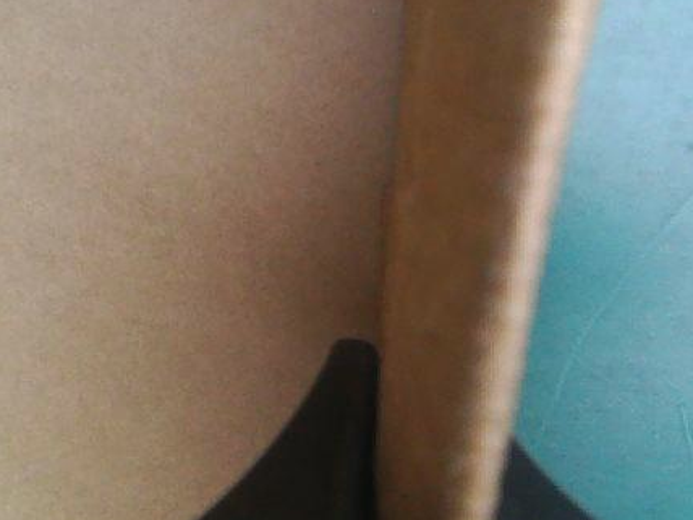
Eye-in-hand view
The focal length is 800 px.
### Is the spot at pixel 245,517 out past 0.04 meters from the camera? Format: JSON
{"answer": true}

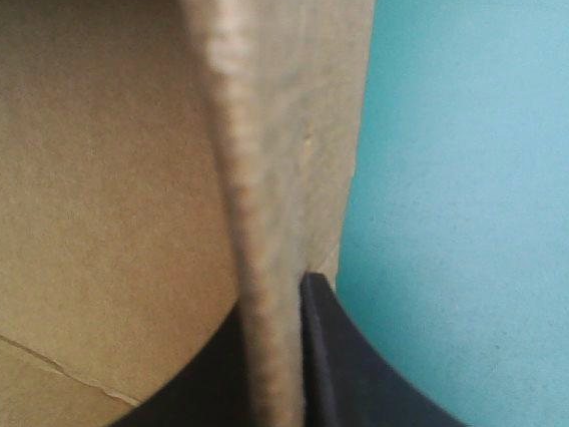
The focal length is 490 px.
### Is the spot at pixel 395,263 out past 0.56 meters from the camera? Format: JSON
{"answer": false}

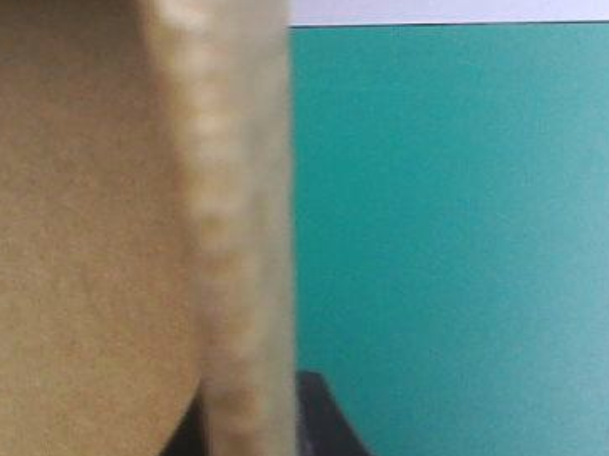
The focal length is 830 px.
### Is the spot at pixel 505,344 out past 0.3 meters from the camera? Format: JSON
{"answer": true}

